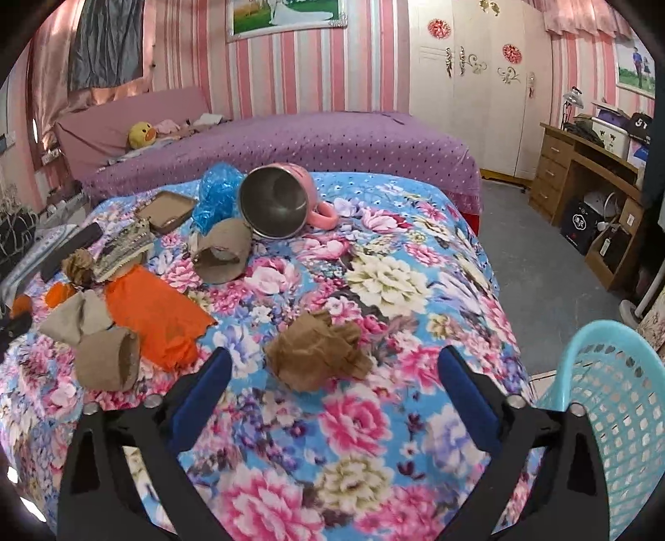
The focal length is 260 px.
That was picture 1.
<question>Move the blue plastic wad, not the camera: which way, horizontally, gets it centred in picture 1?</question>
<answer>right</answer>
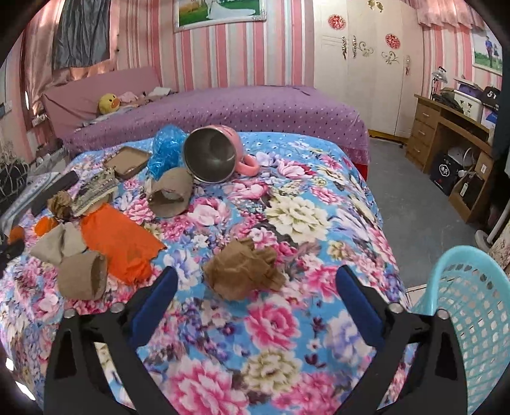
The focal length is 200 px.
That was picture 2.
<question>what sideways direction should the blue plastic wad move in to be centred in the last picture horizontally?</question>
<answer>right</answer>
